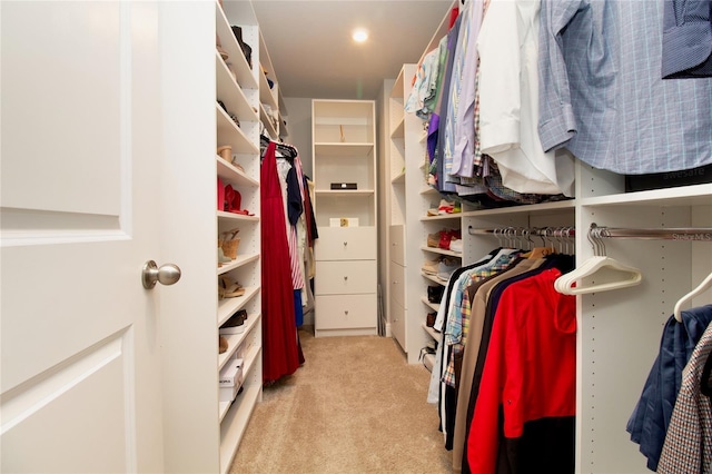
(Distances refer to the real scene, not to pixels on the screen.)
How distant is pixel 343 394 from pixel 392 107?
84.7 inches

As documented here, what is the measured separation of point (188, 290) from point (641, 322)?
4.66 feet

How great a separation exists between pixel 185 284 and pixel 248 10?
4.90 feet

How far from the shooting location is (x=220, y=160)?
1.15 metres

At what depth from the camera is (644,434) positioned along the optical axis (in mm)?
583

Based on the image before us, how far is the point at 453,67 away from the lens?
1.10m

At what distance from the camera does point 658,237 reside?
0.63 meters

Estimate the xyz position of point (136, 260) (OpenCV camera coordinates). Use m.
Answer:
(-0.39, 0.04, 0.52)

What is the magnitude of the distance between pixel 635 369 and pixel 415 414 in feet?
3.28

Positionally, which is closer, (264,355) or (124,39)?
(124,39)

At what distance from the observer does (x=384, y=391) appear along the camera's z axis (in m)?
1.73

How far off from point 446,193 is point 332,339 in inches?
70.2

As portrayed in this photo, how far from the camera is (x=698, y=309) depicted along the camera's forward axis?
0.55 metres

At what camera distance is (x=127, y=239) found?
499 mm

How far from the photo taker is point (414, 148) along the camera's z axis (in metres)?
2.10

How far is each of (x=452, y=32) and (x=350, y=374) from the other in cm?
195

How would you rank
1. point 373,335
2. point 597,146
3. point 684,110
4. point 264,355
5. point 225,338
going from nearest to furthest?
point 684,110 < point 597,146 < point 225,338 < point 264,355 < point 373,335

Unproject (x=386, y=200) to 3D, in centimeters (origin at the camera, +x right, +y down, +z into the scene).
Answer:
(27, -32, 262)

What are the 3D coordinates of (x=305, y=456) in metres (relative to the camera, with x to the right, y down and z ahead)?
(-0.21, 0.93, 1.24)

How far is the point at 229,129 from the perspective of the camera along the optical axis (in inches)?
52.8

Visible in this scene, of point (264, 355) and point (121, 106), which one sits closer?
point (121, 106)

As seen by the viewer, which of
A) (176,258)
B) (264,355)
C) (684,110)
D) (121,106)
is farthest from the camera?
(264,355)

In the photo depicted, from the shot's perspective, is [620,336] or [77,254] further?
[620,336]
